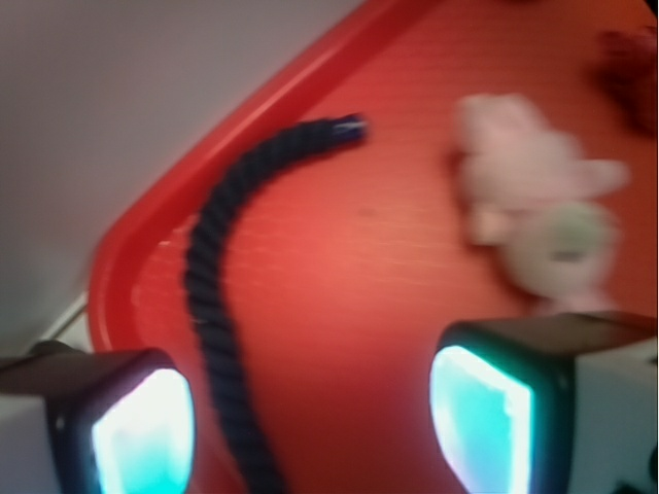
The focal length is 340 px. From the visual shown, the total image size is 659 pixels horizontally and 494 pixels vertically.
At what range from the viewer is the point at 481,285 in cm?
14.3

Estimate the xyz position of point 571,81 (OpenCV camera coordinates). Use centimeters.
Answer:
(12.4, -8.1, 14.9)

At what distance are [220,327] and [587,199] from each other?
15.2 cm

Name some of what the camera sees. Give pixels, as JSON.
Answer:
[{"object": "blue rope", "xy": [222, 309]}]

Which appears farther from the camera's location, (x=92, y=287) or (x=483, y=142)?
(x=92, y=287)

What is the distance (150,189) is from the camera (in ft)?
0.55

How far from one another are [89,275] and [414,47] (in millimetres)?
209

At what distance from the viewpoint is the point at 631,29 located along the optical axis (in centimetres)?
14.7

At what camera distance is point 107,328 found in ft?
0.52

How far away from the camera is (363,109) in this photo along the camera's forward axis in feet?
0.54

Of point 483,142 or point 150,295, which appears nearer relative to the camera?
point 483,142

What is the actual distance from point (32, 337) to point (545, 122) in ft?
0.95

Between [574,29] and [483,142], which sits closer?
[483,142]

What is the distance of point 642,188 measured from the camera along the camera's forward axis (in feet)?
0.45

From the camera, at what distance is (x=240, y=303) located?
0.525ft

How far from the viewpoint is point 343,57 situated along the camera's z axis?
0.16 meters

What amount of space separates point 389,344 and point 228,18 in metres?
0.15

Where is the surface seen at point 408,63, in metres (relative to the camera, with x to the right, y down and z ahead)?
(0.047, -0.094, 0.164)
